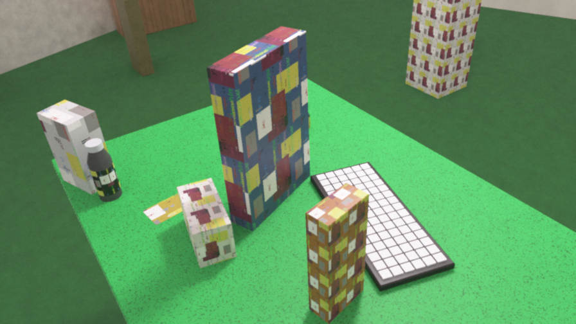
- Euclidean the card at (164, 209)–the spot at pixel (393, 87): 2122 mm
- the keyboard at (388, 229) camera range: 817 mm
- camera range to the box at (336, 250): 616 mm
- the spot at pixel (448, 272) distance to camera: 752 mm
- the spot at pixel (198, 154) vs the card at (164, 209) nearer camera: the card at (164, 209)
- the spot at pixel (393, 87) depth from viewpoint: 2785 mm
- the spot at pixel (228, 89) vs the spot at pixel (358, 172) nearer camera: the spot at pixel (228, 89)
- measured distance the keyboard at (388, 229) to the box at (336, 250): 229 mm
